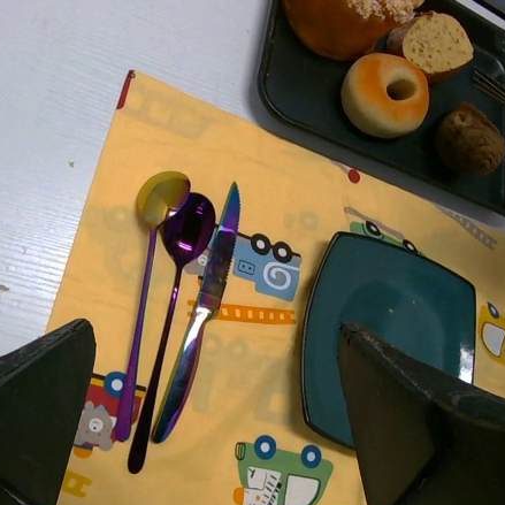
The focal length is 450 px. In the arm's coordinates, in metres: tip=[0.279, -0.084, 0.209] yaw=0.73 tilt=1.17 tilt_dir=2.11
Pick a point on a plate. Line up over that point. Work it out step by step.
Plate: pixel (379, 284)
Spot straight below the gripper: (113, 364)
Offset right in the image ~ 0.227 m
Offset up in the image ~ 0.076 m
Image right, in the arm's axes = (cos(yaw), sin(yaw)) = (cos(0.73), sin(0.73)) = (0.745, 0.667)
Image up, in the arm's axes = (-sin(yaw), cos(yaw)) = (-0.667, 0.745)
Move = offset right * image right + offset up * image up = 0.227 * (0.745, 0.667) + 0.076 * (-0.667, 0.745) = (0.118, 0.208) m
New position = tip + move = (0.279, -0.084) + (0.118, 0.208) = (0.397, 0.124) m
Length of the move = sqrt(0.118**2 + 0.208**2) = 0.239 m
Lined up before the move (within 0.02 m)? 0.239 >= 0.02, so no
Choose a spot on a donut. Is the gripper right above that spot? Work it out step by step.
Donut: pixel (383, 89)
Spot straight below the gripper: (113, 364)
Offset right in the image ~ 0.224 m
Offset up in the image ~ 0.260 m
Image right, in the arm's axes = (cos(yaw), sin(yaw)) = (cos(0.73), sin(0.73)) = (0.745, 0.667)
Image up, in the arm's axes = (-sin(yaw), cos(yaw)) = (-0.667, 0.745)
Move = offset right * image right + offset up * image up = 0.224 * (0.745, 0.667) + 0.260 * (-0.667, 0.745) = (-0.007, 0.343) m
New position = tip + move = (0.279, -0.084) + (-0.007, 0.343) = (0.272, 0.259) m
Length of the move = sqrt((-0.007)**2 + 0.343**2) = 0.343 m
Lined up (within 0.02 m)? 0.343 >= 0.02, so no
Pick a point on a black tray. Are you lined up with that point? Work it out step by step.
Black tray: pixel (299, 81)
Spot straight below the gripper: (113, 364)
Offset right in the image ~ 0.156 m
Offset up in the image ~ 0.273 m
Image right, in the arm's axes = (cos(yaw), sin(yaw)) = (cos(0.73), sin(0.73)) = (0.745, 0.667)
Image up, in the arm's axes = (-sin(yaw), cos(yaw)) = (-0.667, 0.745)
Move = offset right * image right + offset up * image up = 0.156 * (0.745, 0.667) + 0.273 * (-0.667, 0.745) = (-0.066, 0.307) m
New position = tip + move = (0.279, -0.084) + (-0.066, 0.307) = (0.213, 0.223) m
Length of the move = sqrt((-0.066)**2 + 0.307**2) = 0.314 m
Lined up (within 0.02 m)? 0.314 >= 0.02, so no
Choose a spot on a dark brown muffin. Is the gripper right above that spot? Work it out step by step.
Dark brown muffin: pixel (471, 144)
Spot straight below the gripper: (113, 364)
Offset right in the image ~ 0.315 m
Offset up in the image ~ 0.216 m
Image right, in the arm's axes = (cos(yaw), sin(yaw)) = (cos(0.73), sin(0.73)) = (0.745, 0.667)
Image up, in the arm's axes = (-sin(yaw), cos(yaw)) = (-0.667, 0.745)
Move = offset right * image right + offset up * image up = 0.315 * (0.745, 0.667) + 0.216 * (-0.667, 0.745) = (0.091, 0.371) m
New position = tip + move = (0.279, -0.084) + (0.091, 0.371) = (0.370, 0.287) m
Length of the move = sqrt(0.091**2 + 0.371**2) = 0.382 m
Lined up (within 0.02 m)? 0.382 >= 0.02, so no
